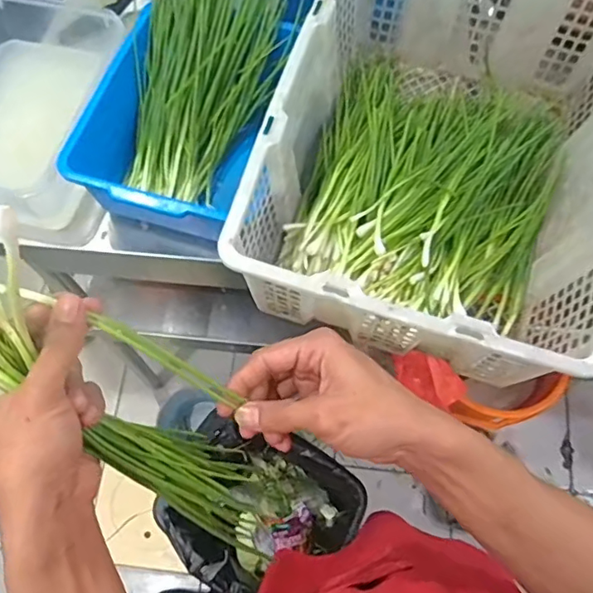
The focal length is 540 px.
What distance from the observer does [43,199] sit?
2.184ft

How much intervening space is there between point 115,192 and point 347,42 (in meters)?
0.38

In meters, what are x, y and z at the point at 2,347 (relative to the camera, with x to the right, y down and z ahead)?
(-0.168, 0.030, 0.301)

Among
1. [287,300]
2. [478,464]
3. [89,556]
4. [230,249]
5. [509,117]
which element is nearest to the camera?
[89,556]

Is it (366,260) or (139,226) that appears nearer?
(366,260)

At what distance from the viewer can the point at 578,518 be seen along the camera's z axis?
362 millimetres

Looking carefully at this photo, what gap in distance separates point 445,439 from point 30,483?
242 millimetres

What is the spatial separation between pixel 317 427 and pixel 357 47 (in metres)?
0.62

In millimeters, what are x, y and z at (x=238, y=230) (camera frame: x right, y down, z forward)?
(-55, -60, 509)

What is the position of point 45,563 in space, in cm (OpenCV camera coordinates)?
(-13.5, 14.4, 27.8)

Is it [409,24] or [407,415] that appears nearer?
[407,415]

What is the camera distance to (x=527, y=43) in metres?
0.73

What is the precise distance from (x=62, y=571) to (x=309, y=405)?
0.550 ft

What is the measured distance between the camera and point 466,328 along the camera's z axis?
47.1 centimetres

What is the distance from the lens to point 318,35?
24.10 inches

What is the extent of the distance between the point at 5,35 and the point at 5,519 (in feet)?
2.39

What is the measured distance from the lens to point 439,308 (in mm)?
579

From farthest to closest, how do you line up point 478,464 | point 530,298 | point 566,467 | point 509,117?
1. point 566,467
2. point 509,117
3. point 530,298
4. point 478,464

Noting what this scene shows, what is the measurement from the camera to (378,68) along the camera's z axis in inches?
29.83

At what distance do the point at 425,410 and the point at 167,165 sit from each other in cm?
48.2

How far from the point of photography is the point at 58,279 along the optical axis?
2.819 ft

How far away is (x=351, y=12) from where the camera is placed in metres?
0.73

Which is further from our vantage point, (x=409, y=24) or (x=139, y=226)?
(x=409, y=24)
